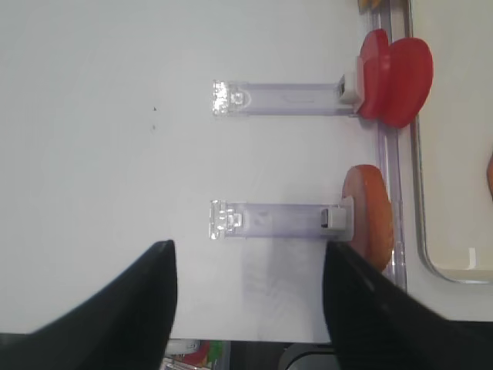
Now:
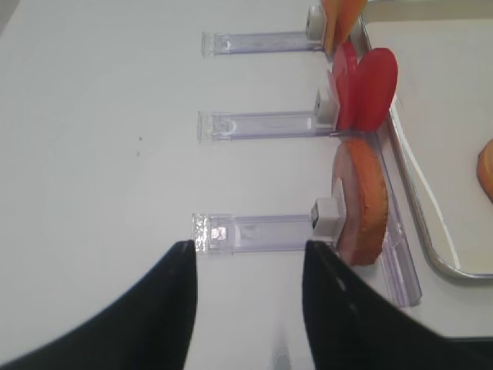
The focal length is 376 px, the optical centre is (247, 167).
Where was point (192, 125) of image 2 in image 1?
[207, 94]
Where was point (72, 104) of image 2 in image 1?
[79, 59]
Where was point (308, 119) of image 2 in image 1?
[330, 95]
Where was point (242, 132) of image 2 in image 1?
[259, 107]
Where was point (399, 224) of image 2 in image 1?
[400, 221]
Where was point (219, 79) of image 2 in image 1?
[236, 33]
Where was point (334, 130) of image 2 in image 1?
[355, 113]
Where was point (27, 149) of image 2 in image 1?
[42, 116]
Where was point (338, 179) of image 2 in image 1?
[350, 196]
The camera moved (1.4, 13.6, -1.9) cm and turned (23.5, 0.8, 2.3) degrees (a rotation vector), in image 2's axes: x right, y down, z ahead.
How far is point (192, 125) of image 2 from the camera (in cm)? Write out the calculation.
In image 1: (207, 94)
Lens distortion: small
Without the rotation = (207, 94) rotated by (-23.5, -0.8, -2.3) degrees = (202, 252)
Disparity in y = 252 - 125 = 127 px
Pixels from centre = 252 - 167 = 85 px
Depth = (focal length * move down - pixels from centre * move ahead) / disparity = (376 * 13.6 - 85 * (-1.9)) / 127 = (5113.6 - (-161.5)) / 127 = 5275.1 / 127 = 41.5 cm
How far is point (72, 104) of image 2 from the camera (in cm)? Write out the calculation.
In image 1: (79, 59)
Lens distortion: small
Without the rotation = (79, 59) rotated by (-23.5, -0.8, -2.3) degrees = (76, 223)
Disparity in y = 223 - 104 = 119 px
Pixels from centre = 223 - 167 = 56 px
Depth = (focal length * move down - pixels from centre * move ahead) / disparity = (376 * 13.6 - 56 * (-1.9)) / 119 = (5113.6 - (-106.4)) / 119 = 5220 / 119 = 43.9 cm
